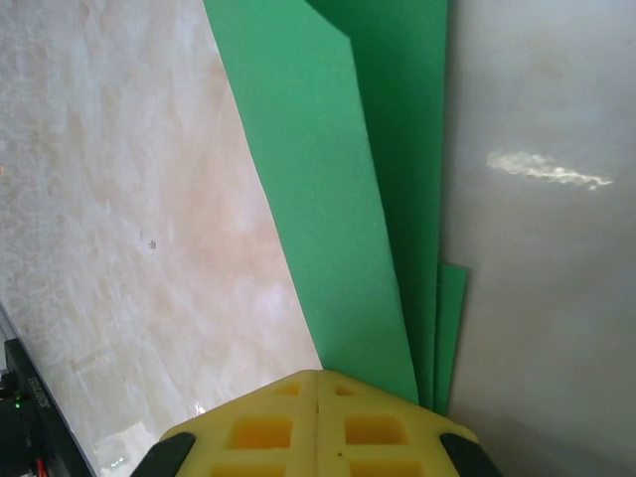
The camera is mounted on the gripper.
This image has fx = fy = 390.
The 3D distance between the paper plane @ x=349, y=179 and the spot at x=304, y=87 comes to 2.0 cm.
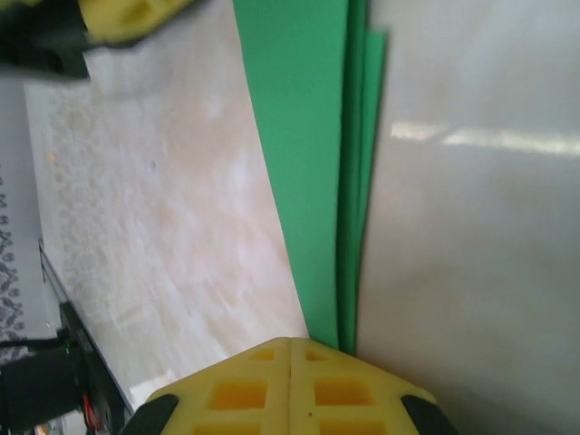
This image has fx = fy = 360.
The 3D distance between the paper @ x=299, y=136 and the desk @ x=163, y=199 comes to 9.5 cm.
